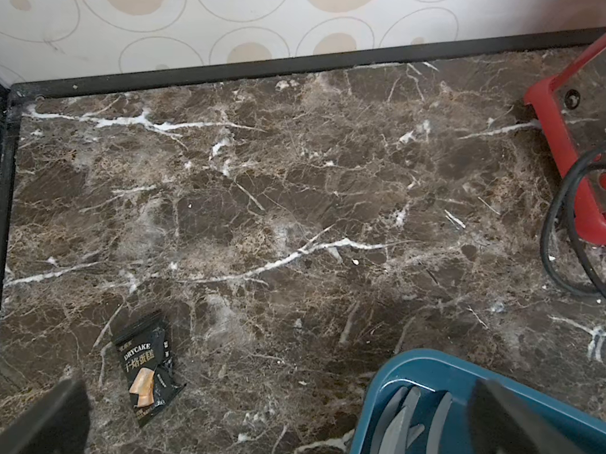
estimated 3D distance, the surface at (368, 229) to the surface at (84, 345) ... 30.2 cm
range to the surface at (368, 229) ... 42.0 cm
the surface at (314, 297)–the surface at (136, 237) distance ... 19.4 cm
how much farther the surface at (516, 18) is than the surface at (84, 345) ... 12.2 cm
